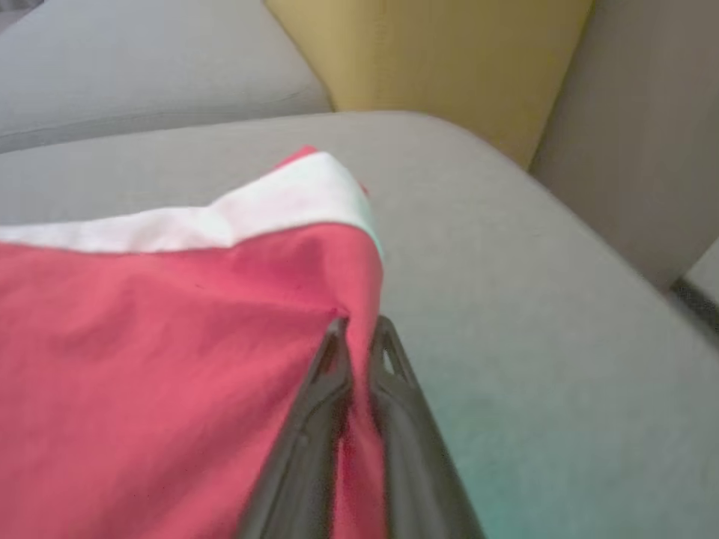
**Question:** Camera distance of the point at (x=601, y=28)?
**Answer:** around 470 mm

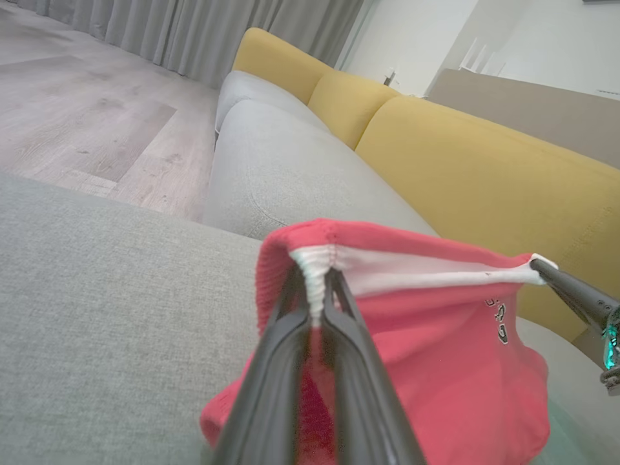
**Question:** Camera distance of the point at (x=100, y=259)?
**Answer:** around 209 mm

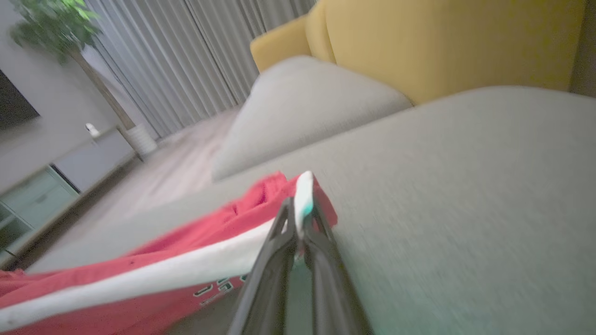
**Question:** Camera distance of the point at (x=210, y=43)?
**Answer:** around 3124 mm

